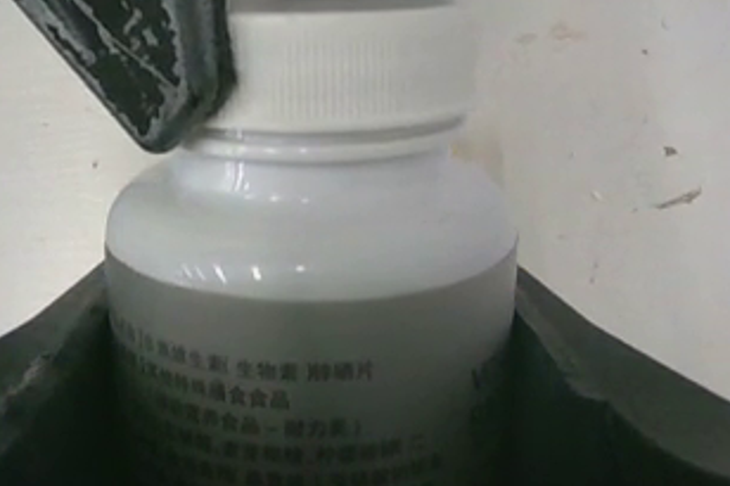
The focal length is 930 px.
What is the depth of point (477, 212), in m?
0.103
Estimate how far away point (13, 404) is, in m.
0.085
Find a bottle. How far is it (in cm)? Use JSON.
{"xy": [311, 463], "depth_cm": 9.7}
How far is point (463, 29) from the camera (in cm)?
10.3
